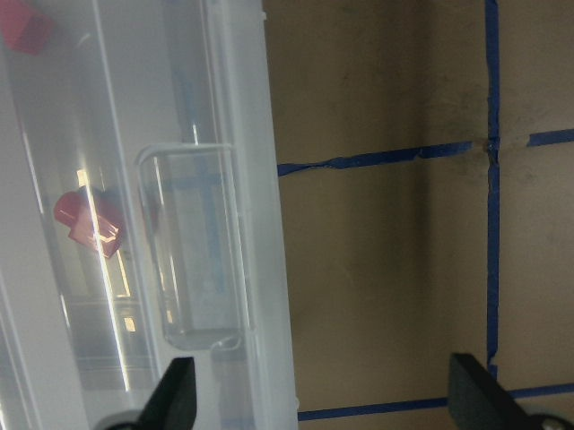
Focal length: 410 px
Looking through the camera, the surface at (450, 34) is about 13 inches away.
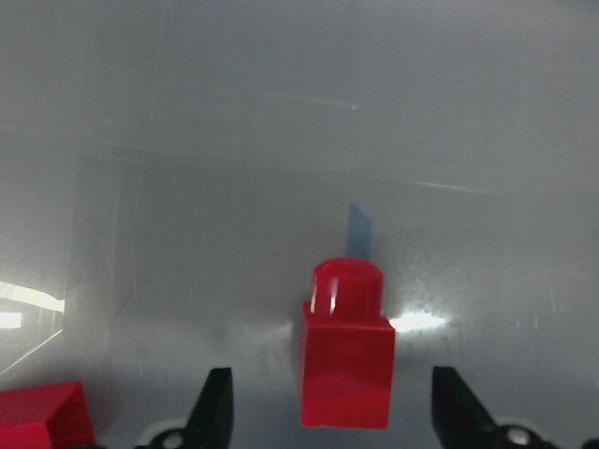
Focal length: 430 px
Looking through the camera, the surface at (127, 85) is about 7 inches away.
